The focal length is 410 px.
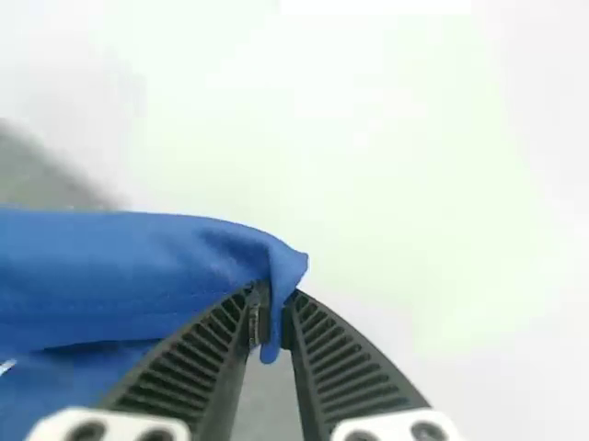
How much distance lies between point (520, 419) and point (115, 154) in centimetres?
57.6

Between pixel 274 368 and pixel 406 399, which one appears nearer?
pixel 406 399

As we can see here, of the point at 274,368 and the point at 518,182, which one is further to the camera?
the point at 274,368

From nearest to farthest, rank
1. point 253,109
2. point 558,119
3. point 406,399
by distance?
1. point 406,399
2. point 558,119
3. point 253,109

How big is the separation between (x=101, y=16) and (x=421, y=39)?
32.0cm

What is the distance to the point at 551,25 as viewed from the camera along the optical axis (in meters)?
0.354

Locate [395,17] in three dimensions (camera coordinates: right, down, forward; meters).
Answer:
(0.087, -0.192, 0.394)

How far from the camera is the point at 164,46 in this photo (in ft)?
1.426

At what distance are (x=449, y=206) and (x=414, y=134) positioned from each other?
3.29 inches

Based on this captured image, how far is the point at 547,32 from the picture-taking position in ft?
1.172

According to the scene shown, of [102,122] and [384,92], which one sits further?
[102,122]

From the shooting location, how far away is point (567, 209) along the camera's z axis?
39.9cm

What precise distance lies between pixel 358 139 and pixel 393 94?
5.7 cm

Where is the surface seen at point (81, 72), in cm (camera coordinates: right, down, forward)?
(-24.2, -16.3, 45.4)

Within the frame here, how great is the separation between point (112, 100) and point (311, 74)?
0.229m

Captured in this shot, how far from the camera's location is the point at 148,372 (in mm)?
86

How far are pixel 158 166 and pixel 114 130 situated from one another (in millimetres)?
64

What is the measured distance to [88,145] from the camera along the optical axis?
0.512 metres

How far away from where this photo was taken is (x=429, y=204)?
0.440m

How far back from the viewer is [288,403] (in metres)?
0.554

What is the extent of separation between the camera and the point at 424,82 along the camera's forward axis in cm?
40.5

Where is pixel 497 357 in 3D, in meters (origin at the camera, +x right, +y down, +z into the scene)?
(0.216, 0.153, 0.465)

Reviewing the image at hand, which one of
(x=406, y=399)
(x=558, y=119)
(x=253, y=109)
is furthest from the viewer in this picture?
(x=253, y=109)
